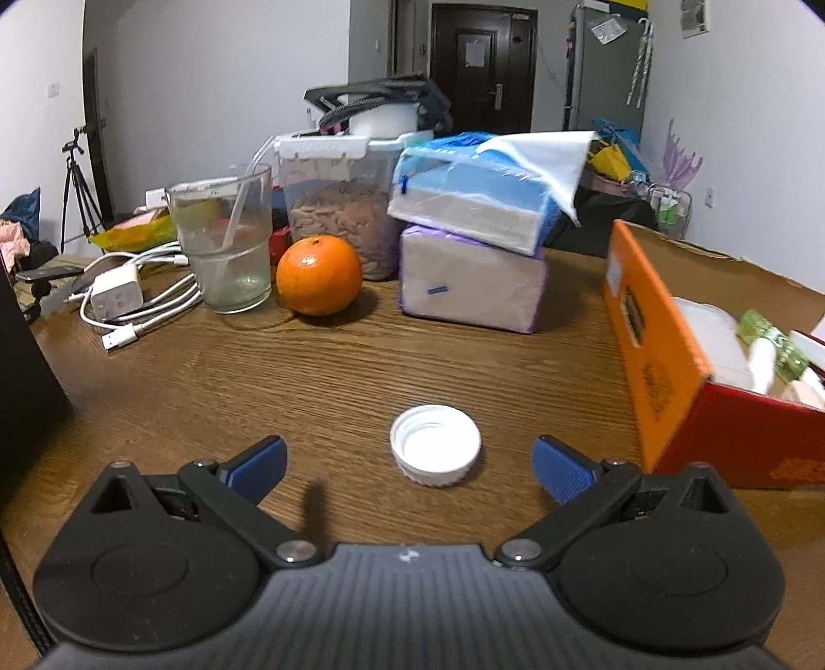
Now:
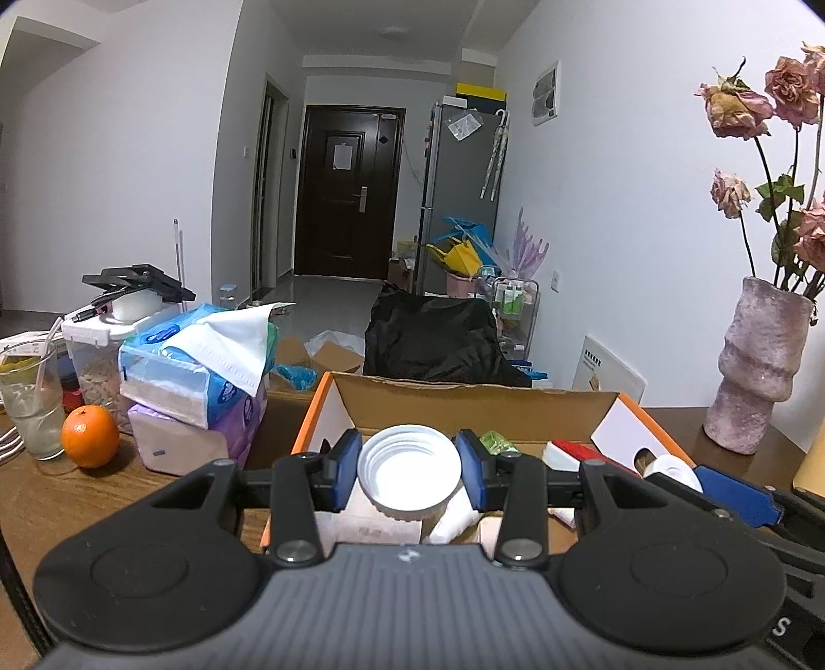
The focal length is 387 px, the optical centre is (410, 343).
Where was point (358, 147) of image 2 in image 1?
[490, 45]
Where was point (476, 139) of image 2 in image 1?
[621, 45]
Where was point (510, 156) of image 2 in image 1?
[656, 66]
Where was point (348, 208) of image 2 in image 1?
[483, 105]
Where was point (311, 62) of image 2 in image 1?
out of view
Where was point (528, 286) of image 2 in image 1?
[680, 198]
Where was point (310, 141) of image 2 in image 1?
[439, 39]
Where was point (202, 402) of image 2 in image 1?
[535, 218]
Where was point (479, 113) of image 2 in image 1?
[622, 19]
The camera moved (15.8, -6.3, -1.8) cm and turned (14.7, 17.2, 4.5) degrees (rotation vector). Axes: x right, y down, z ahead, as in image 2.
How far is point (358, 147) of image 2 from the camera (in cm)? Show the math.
In image 1: (490, 45)
Lens distortion: too large to triangulate
Depth ≈ 401.7 cm
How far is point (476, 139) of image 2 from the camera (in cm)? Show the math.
In image 1: (621, 45)
Lens distortion: too large to triangulate
Depth ≈ 252.0 cm
